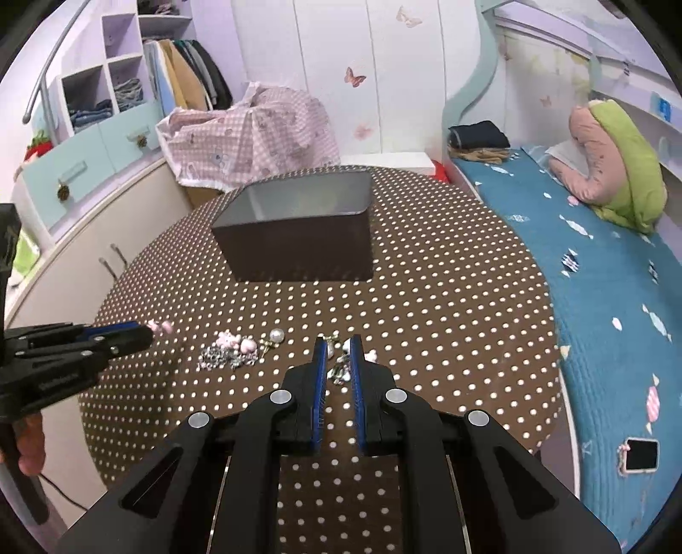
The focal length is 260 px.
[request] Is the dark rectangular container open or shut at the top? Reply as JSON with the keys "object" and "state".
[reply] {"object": "dark rectangular container", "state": "open"}
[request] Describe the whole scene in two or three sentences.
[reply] A black gripper reaches over a round surface covered in brown fabric with white dots, where beaded trinkets lie near a dark container. To the right is a bed with a blue cover, a pink and green bundle and a phone-like device. Shelves with folded and hanging clothes stand on the left, and the pale wall behind has butterfly decorations.
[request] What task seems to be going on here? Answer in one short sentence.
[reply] The gripper seems to be picking up beaded jewelry from the table.
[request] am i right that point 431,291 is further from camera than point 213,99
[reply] No
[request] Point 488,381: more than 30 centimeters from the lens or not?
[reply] No
